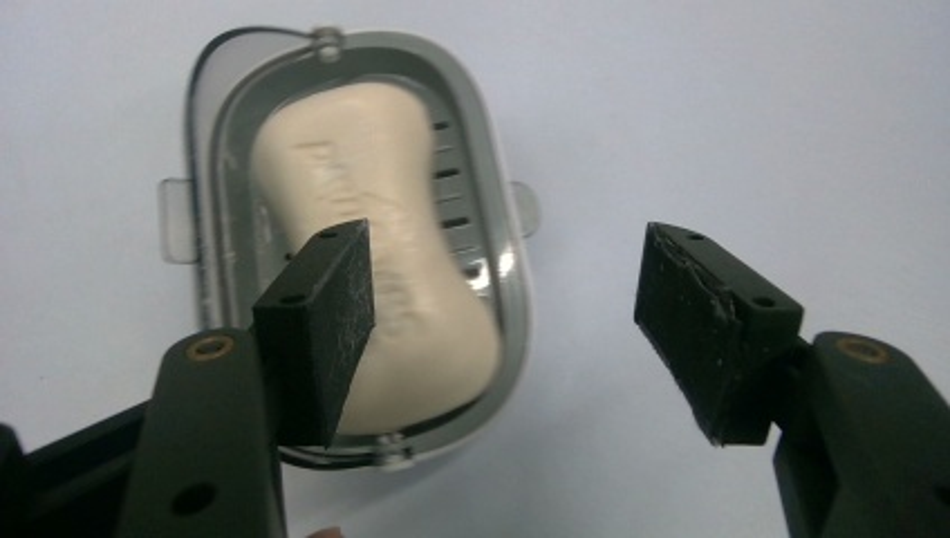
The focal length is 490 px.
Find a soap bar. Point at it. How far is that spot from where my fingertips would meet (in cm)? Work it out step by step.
Where the fingertips would meet: at (496, 248), depth ~ 10.8 cm
Soap bar: at (341, 153), depth ~ 13.7 cm
Ahead = object depth - fingertip depth = 13.7 - 10.8 = 2.9 cm
Right of the fingertips ~ -4.2 cm
Down from the fingertips ~ -2.8 cm
Distance = sqrt(ahead**2 + right**2 + down**2) = sqrt(2.9**2 + (-4.2)**2 + (-2.8)**2) = 5.8 cm
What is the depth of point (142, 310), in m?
0.166
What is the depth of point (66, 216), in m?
0.171
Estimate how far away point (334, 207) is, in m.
0.128
